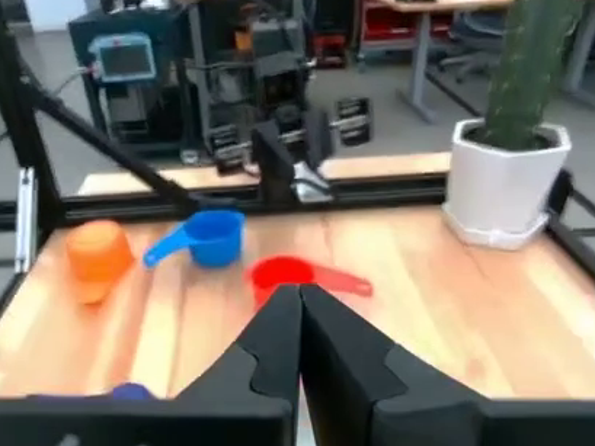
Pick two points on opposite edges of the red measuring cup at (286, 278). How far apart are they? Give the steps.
Physical size ≈ 10.8 cm
Edges: (252, 282), (348, 273)
Size in pixels = sqrt((348 - 252)^2 + (282 - 273)^2) = 96 px
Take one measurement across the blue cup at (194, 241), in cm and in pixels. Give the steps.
Physical size ≈ 6.3 cm
Edges: (194, 214), (194, 259)
Size in pixels = 259 - 214 = 45 px
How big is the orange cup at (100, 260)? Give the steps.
Physical size ≈ 9.7 cm
Edges: (91, 221), (108, 292)
Size in pixels = sqrt((108 - 91)^2 + (292 - 221)^2) = 73 px
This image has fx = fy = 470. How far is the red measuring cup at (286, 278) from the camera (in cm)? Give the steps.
Distance = focal length * physical size / size in pixels = 470 * 10.8 / 96 = 52.9 cm
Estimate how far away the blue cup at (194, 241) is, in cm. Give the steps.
Distance = focal length * physical size / size in pixels = 470 * 6.3 / 45 = 65.8 cm
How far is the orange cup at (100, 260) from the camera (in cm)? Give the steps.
Distance = focal length * physical size / size in pixels = 470 * 9.7 / 73 = 62.5 cm
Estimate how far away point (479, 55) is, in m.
3.736
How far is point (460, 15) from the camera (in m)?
3.258
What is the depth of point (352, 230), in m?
0.676
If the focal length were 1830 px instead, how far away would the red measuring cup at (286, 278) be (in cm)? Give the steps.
Distance = focal length * physical size / size in pixels = 1830 * 10.8 / 96 = 205.9 cm
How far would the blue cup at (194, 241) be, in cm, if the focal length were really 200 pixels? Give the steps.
Distance = focal length * physical size / size in pixels = 200 * 6.3 / 45 = 28.0 cm
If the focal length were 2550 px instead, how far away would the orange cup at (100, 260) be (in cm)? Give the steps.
Distance = focal length * physical size / size in pixels = 2550 * 9.7 / 73 = 338.8 cm
